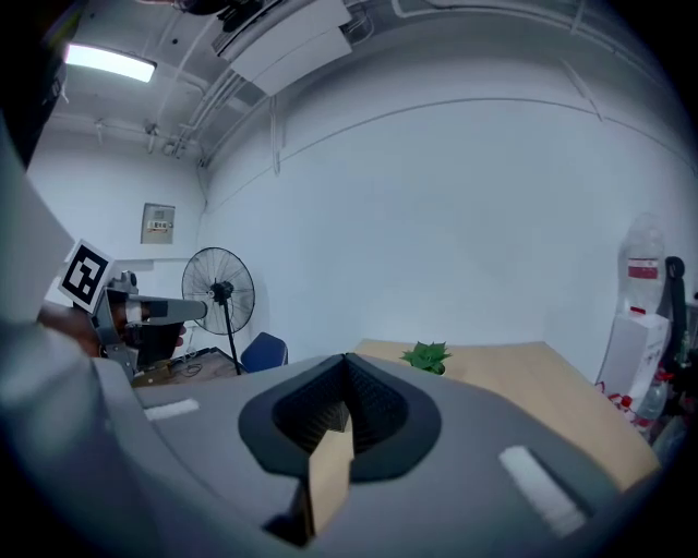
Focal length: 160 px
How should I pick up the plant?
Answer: Grip it gently and low down, by its base rather than its leaves, so the leaves don't get crushed.
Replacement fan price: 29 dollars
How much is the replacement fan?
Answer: 29 dollars
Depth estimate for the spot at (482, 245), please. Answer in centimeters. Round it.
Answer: 66
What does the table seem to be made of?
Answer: The tabletop looks like light-coloured wood or a wood-look laminate.
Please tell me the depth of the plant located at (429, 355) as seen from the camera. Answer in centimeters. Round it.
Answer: 47
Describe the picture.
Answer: A wide-angle view past a dark gripper shows a light wood-look table with a small green plant, a standing fan and a blue chair by a white wall, and bottles on the right.
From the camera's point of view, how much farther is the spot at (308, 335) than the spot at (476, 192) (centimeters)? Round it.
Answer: 53
